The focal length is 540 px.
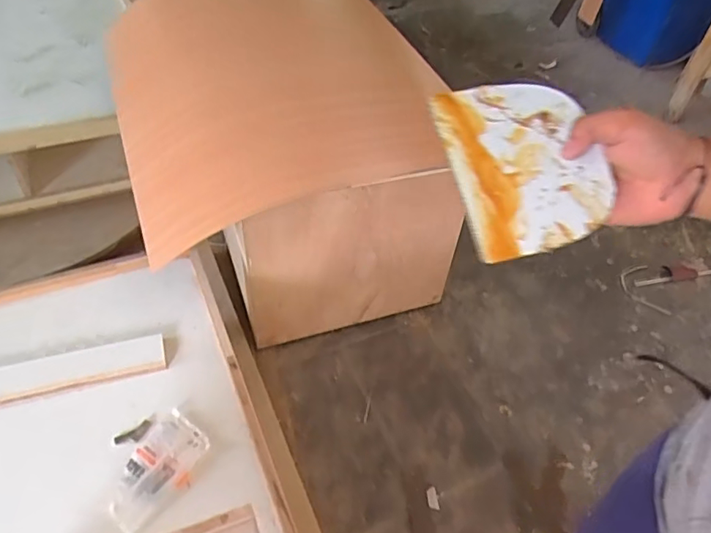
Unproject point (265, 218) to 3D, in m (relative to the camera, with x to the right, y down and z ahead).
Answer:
(-0.190, -0.102, 1.152)

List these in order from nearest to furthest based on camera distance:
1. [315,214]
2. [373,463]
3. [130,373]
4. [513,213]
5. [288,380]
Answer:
1. [513,213]
2. [130,373]
3. [315,214]
4. [373,463]
5. [288,380]

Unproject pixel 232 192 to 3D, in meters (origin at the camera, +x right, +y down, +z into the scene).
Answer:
(-0.275, -0.167, 1.220)

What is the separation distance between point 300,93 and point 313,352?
71.6cm

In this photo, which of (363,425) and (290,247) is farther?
(363,425)

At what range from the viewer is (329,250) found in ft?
4.172

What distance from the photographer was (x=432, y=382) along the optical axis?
1.487 m

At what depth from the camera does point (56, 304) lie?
3.625 feet

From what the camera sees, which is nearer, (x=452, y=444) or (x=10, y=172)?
(x=452, y=444)

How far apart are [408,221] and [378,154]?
18.5 cm

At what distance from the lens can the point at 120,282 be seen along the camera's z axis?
3.703 ft

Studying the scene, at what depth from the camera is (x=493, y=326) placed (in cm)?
158.6

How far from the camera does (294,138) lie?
1.216 meters

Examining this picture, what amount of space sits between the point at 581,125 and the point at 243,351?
1.232 meters

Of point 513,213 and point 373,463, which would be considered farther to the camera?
point 373,463

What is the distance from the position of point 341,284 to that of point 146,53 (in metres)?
0.794

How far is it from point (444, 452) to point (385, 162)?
738 millimetres

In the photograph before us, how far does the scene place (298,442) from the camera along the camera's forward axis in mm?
1350

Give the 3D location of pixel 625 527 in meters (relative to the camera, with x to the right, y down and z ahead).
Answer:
(0.293, 0.283, 0.567)

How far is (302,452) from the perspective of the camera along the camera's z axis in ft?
4.365

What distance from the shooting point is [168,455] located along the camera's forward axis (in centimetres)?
92.2

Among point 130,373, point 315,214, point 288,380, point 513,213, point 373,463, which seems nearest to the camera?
point 513,213

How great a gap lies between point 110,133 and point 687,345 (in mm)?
1924
